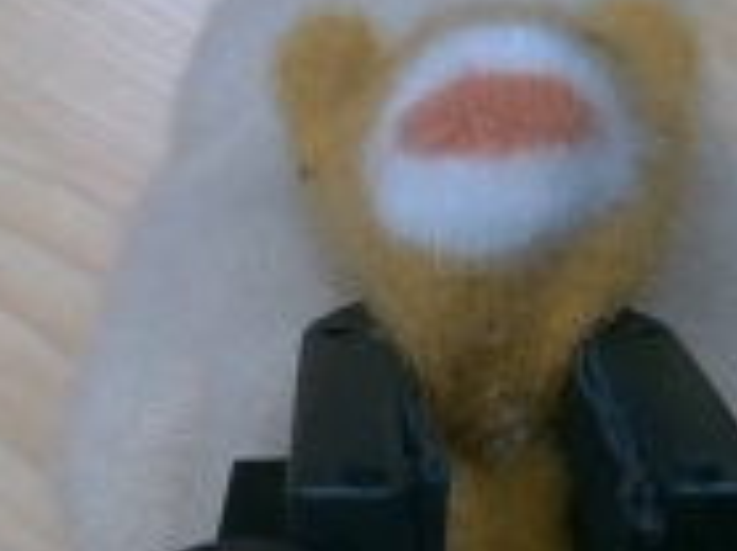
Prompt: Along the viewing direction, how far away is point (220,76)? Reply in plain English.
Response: I'd estimate 21.7 cm.

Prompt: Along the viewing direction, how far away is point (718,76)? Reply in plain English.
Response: I'd estimate 22.3 cm.

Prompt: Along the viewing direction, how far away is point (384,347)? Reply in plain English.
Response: I'd estimate 10.3 cm.

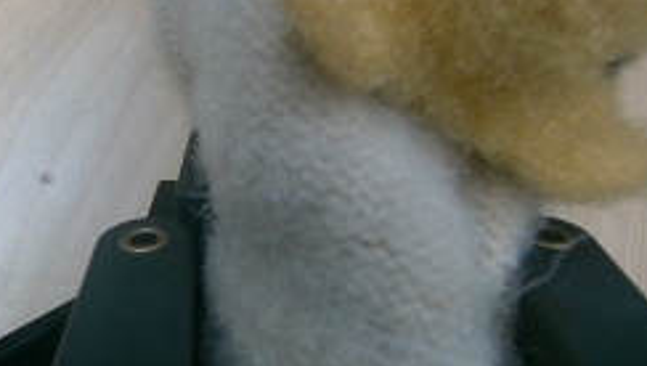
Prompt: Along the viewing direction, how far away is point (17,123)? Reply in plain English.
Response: I'd estimate 18.4 cm.

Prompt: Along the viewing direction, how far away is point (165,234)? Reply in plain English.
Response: I'd estimate 8.0 cm.

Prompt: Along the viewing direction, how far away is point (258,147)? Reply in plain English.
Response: I'd estimate 6.0 cm.

